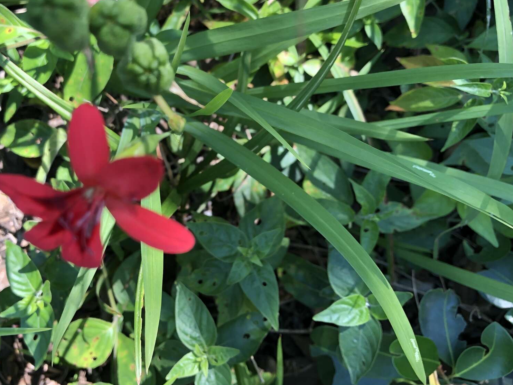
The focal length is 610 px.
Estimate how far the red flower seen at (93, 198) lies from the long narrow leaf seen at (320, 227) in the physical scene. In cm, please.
6.2 cm
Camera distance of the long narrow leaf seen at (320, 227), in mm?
162 mm
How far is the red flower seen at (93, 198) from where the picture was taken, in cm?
14.0 cm
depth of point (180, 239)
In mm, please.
127 mm
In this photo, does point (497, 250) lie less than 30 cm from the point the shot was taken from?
yes
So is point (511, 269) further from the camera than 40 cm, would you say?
no
